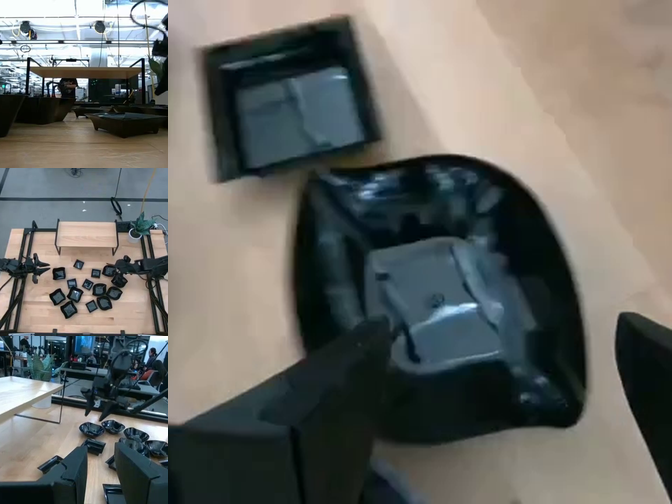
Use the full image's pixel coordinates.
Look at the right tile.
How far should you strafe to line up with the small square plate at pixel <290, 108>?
Left by 3.1 inches
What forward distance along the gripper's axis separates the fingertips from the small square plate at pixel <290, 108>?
Approximately 4.0 inches
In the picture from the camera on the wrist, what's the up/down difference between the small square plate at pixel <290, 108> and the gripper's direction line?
Up by 1.8 inches
